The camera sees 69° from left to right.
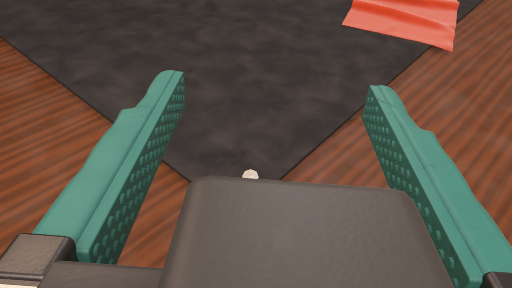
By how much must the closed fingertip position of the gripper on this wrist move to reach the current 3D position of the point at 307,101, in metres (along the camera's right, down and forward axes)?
(0.062, -0.036, 0.341)

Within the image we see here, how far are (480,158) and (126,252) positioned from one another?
0.41 m

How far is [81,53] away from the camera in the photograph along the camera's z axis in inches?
22.75

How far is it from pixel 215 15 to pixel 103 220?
2.185 feet

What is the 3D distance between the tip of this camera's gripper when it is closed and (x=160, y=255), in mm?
228

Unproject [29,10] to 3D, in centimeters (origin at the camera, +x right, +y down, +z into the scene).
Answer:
(-41.6, -24.5, 68.3)

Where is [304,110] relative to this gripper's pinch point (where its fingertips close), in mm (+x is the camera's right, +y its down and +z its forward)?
(56, -23, 326)

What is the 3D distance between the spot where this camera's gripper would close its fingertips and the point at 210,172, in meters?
0.25

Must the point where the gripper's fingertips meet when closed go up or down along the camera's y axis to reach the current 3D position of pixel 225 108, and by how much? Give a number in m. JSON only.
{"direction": "up", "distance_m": 0.025}

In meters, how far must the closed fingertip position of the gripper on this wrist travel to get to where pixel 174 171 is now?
0.27

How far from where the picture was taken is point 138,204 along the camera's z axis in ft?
0.36

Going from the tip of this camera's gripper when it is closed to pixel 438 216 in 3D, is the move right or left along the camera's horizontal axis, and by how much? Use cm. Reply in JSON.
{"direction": "right", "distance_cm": 3.8}

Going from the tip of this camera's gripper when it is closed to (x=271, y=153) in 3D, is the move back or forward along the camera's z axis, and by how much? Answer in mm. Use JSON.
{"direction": "forward", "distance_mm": 263}

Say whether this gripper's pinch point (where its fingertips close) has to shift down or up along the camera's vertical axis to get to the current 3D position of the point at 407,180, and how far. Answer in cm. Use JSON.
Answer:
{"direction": "down", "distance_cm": 3.3}

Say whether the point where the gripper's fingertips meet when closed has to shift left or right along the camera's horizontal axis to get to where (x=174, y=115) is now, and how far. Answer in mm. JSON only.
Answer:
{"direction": "left", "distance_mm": 41}

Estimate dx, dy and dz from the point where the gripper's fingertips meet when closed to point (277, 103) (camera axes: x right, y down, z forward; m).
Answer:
(0.020, -0.033, 0.335)

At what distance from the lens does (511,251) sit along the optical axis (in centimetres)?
8.5

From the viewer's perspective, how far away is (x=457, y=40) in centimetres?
67.3

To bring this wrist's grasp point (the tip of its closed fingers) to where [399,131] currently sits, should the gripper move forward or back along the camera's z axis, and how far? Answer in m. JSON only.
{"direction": "back", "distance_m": 0.038}

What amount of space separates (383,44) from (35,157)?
0.55m
